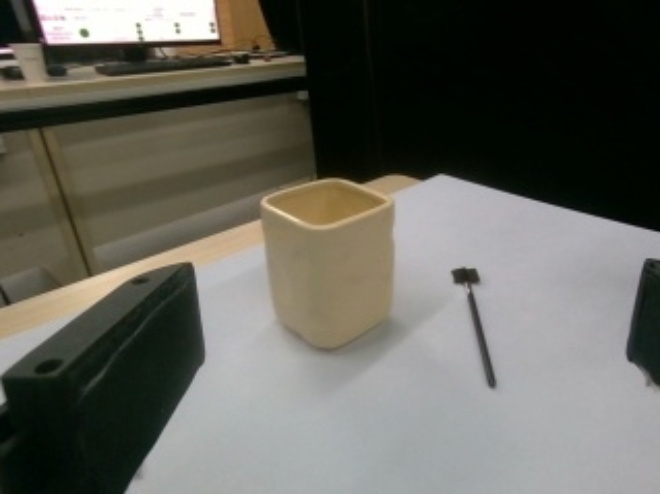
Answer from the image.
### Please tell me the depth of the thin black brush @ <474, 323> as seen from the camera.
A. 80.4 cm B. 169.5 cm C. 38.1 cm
C

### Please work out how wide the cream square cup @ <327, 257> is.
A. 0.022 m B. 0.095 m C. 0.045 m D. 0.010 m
B

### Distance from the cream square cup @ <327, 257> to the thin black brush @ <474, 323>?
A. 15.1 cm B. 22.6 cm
A

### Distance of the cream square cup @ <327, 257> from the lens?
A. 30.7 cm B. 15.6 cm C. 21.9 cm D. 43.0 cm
A

